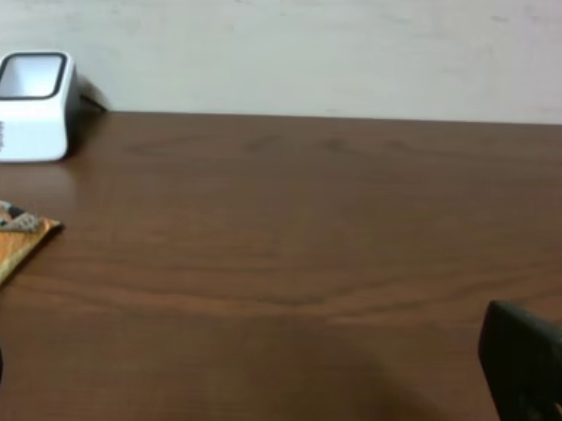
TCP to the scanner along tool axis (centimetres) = 38.3
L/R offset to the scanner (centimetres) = left: 20.1
